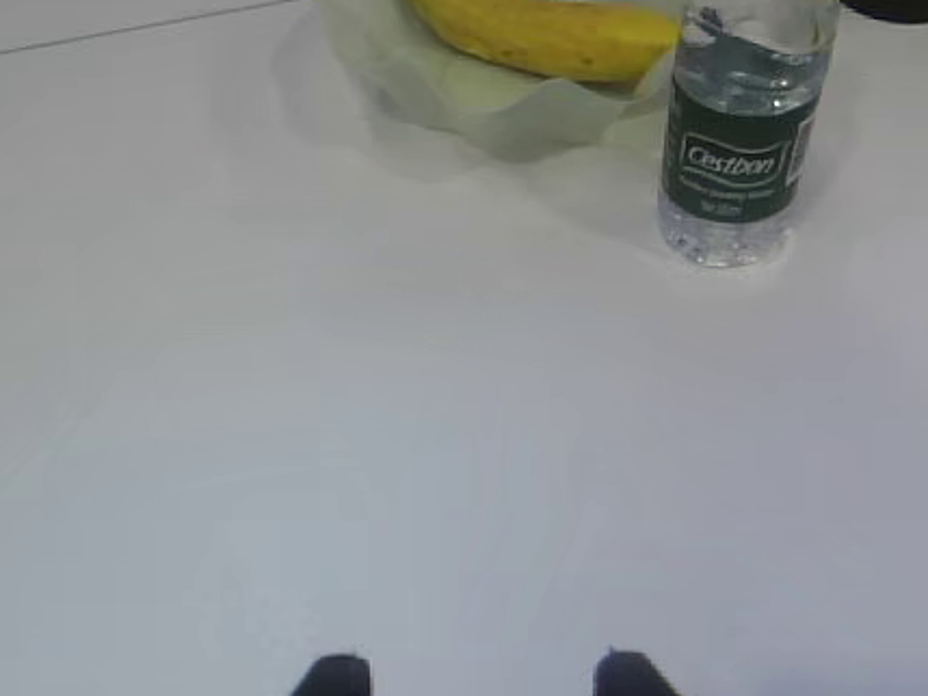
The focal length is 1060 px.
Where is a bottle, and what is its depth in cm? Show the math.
Location: (753, 52)
Endpoints: (672, 98), (812, 124)
Apparent span = √((812 - 672)² + (124 - 98)²) = 142 px
Real span ≈ 5.7 cm
Depth = focal length × real span / apparent span = 1060 × 5.7 / 142 = 42.5 cm
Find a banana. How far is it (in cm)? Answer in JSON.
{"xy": [481, 16], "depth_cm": 57.6}
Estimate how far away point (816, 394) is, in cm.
43.2
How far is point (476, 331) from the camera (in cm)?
46.7
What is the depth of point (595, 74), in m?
0.558
